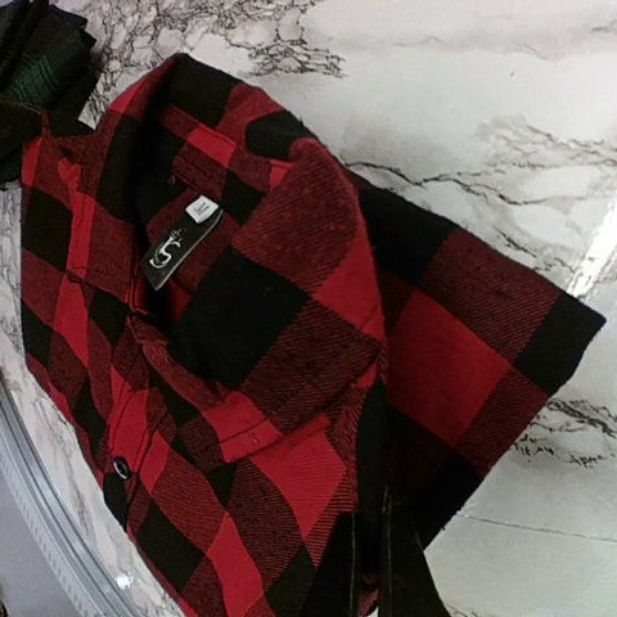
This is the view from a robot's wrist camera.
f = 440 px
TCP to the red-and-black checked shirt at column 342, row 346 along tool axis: 27 millimetres
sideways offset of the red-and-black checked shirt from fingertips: 3 millimetres to the left
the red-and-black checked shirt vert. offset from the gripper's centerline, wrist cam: 34 millimetres up
